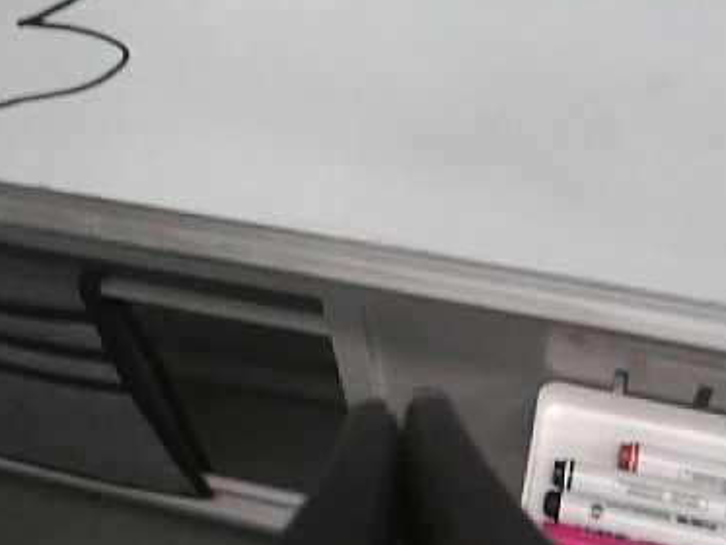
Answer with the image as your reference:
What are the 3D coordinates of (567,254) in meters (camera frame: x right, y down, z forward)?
(0.077, -0.007, 0.356)

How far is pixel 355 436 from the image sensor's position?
0.333 ft

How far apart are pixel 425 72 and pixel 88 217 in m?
0.161

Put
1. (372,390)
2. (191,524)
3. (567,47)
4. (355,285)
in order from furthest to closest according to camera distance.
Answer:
(191,524) → (372,390) → (355,285) → (567,47)

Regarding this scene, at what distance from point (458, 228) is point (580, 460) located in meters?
0.175

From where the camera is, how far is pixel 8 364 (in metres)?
0.631

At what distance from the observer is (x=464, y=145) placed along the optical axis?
352 millimetres

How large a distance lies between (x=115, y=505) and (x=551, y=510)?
2.917ft

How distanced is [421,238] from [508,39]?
8.5cm

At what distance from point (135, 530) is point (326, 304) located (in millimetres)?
848

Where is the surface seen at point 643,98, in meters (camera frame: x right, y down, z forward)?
(0.098, -0.061, 0.327)

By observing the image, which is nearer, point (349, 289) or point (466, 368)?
point (349, 289)

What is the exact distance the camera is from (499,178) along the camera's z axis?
1.157 feet

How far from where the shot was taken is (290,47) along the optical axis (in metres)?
0.357

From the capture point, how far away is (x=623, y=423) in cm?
48.3

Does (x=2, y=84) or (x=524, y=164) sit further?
(x=2, y=84)

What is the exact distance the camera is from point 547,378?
0.488m

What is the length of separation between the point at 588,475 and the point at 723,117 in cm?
21.4

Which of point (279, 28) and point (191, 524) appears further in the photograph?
point (191, 524)

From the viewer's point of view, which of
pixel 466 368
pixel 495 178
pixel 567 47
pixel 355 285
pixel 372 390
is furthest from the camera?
pixel 372 390

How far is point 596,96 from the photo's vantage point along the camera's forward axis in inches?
13.04

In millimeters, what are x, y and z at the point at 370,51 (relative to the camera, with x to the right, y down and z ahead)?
(3, -82, 349)

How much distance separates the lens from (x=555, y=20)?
32.5 cm
